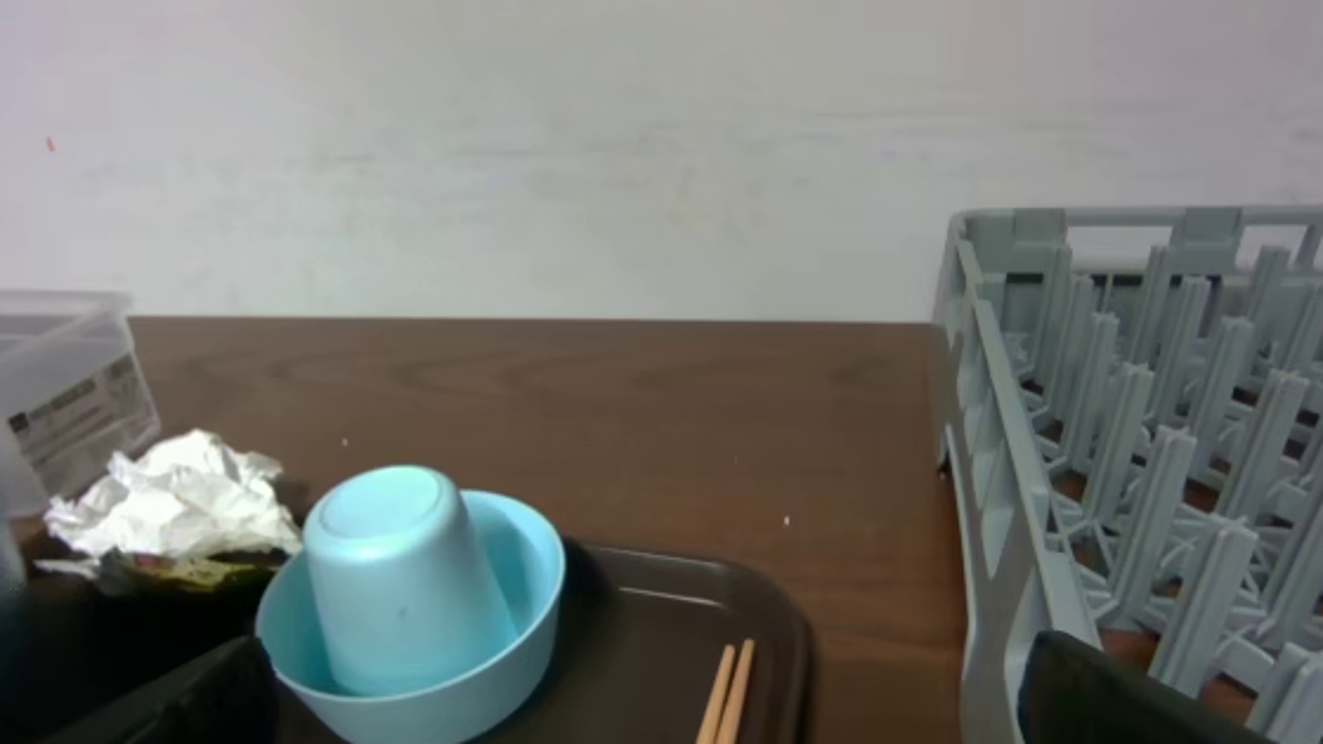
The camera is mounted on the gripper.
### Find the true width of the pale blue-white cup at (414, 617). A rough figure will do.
roughly 6 cm

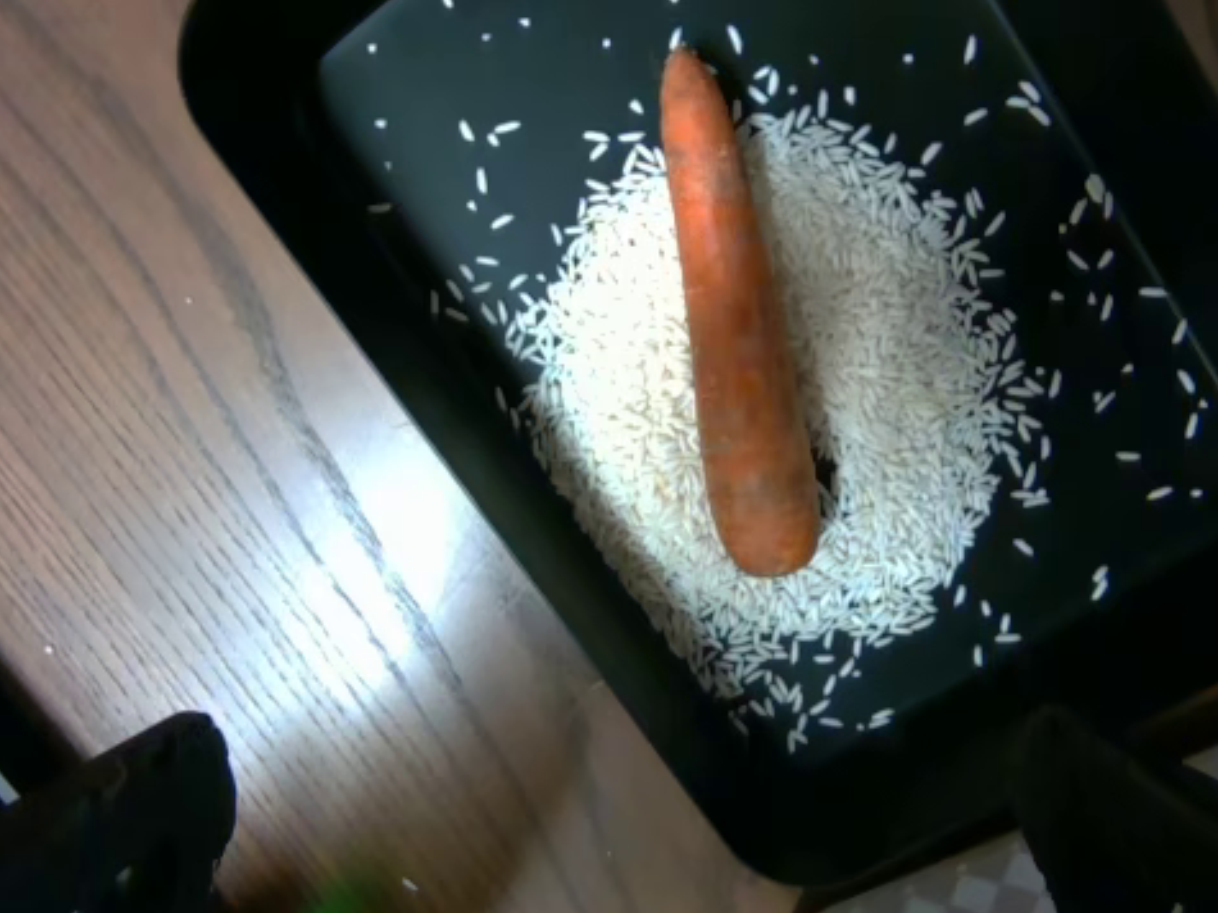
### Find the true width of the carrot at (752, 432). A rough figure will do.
roughly 2 cm

